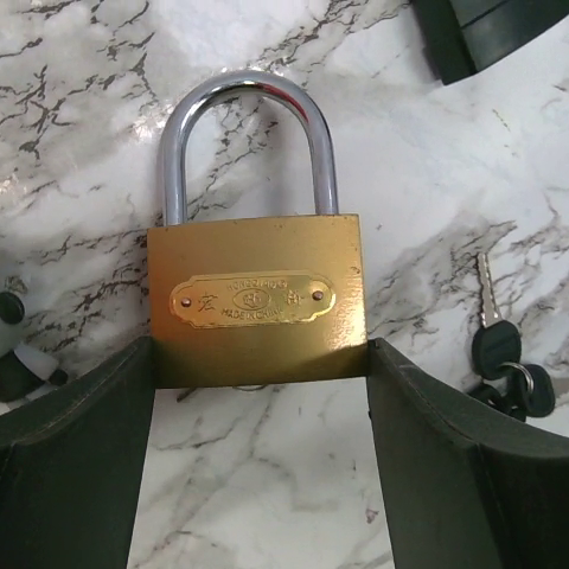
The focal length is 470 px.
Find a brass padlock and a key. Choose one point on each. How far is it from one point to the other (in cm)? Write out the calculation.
Brass padlock: at (257, 299), depth ≈ 13.8 cm
Key: at (531, 388), depth ≈ 22.7 cm
Difference in the image plane ≈ 13.8 cm
Depth difference = 22.7 - 13.8 = 8.9 cm
Straight-line distance = √(difference in the image plane² + depth difference²) = √(13.8² + 8.9²) = 16.4 cm
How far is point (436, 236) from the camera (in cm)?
20.2
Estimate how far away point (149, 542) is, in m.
0.18
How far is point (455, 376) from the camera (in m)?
0.22
